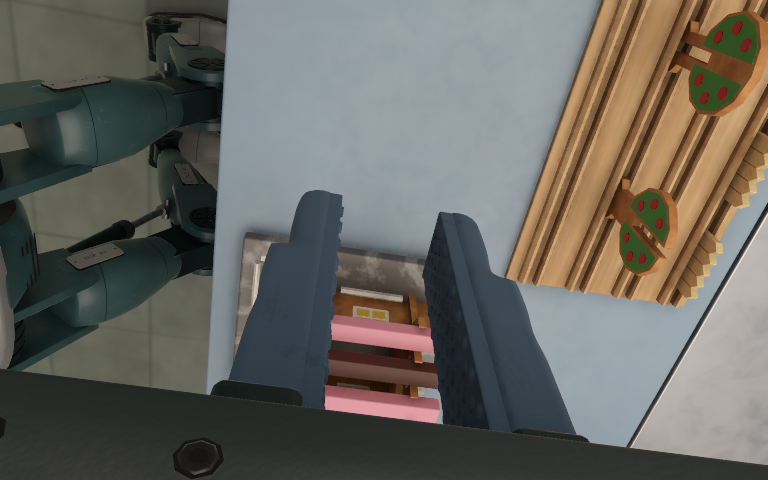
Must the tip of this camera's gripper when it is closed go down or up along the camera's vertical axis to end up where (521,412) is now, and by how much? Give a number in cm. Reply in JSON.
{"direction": "down", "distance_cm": 2.8}

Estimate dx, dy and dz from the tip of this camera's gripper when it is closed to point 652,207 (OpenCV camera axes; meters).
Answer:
(0.236, -0.027, 0.351)

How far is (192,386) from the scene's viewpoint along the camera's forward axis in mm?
1854

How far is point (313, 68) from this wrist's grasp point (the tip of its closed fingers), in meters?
0.406

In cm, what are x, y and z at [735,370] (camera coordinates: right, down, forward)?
(44.1, 16.4, 71.8)

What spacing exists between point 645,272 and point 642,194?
0.074 m

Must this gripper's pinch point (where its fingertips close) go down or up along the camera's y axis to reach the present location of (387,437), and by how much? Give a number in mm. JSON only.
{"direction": "down", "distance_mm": 23}

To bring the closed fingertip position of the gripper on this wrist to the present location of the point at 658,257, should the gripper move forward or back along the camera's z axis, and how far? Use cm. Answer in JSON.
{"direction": "forward", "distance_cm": 33.3}

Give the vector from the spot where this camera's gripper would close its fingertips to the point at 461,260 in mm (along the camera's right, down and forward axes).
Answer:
(17, 6, -24)

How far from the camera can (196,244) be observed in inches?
39.51

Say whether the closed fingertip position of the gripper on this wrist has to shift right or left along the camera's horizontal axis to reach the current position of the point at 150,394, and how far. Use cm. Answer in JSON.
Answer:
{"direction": "left", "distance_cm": 2.5}

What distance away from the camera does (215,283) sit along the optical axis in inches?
24.99

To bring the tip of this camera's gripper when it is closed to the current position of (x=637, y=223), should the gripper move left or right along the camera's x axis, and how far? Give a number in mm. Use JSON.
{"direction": "right", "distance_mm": 237}

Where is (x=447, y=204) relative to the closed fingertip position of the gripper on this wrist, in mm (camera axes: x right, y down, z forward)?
(66, -35, 441)

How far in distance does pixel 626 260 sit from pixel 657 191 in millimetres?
71

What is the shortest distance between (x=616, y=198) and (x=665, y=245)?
0.102m

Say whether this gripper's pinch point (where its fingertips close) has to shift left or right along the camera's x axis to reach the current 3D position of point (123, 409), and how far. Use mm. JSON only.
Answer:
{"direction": "left", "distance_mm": 27}

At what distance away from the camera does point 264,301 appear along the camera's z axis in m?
0.101

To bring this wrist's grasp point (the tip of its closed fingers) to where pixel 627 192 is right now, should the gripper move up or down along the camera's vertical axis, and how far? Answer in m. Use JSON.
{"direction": "up", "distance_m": 0.045}

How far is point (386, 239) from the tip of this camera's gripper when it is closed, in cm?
46.0
